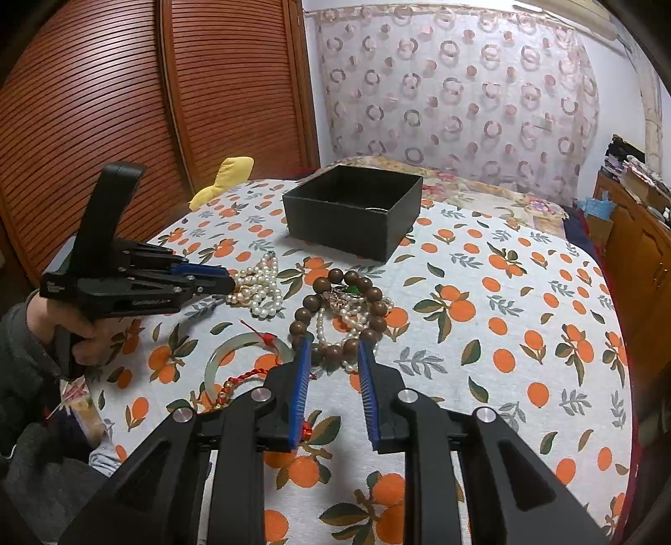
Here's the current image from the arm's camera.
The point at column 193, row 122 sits 0.71 m from the camera.
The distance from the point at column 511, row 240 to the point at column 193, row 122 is 1.02 m.
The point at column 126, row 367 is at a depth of 0.18 m.
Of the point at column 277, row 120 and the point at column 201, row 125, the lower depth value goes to the point at column 201, row 125.
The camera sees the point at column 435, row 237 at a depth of 0.29 m.
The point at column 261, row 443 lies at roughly 0.06 m from the camera.
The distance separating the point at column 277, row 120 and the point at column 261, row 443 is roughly 1.35 m.
